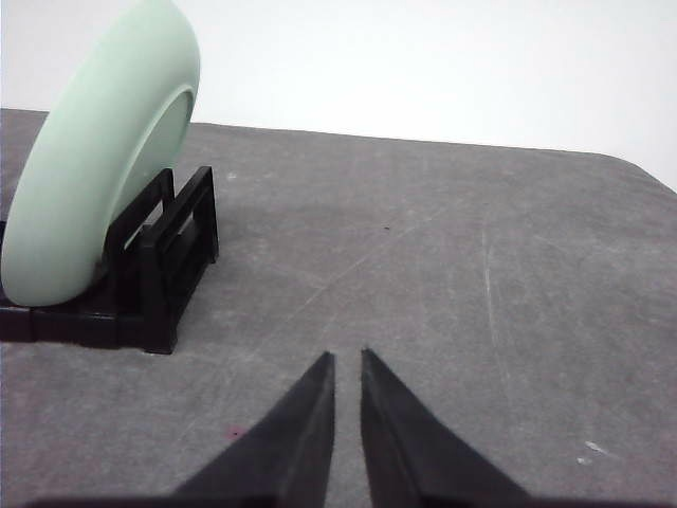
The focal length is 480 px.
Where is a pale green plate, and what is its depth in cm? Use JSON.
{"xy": [116, 126], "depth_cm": 22.1}
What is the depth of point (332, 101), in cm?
68.0
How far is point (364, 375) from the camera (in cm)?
11.1
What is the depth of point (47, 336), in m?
0.291
